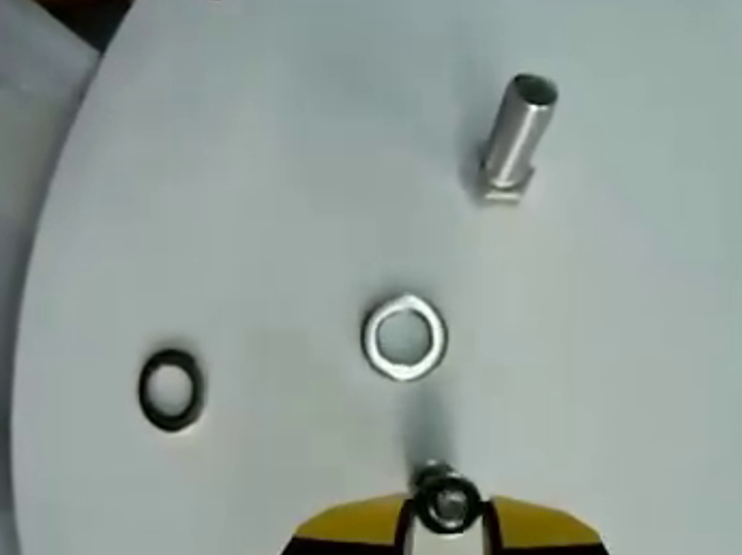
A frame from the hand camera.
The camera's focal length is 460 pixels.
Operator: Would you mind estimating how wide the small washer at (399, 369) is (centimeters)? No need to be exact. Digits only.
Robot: 3
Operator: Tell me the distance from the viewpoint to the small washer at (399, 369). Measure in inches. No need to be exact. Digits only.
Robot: 7
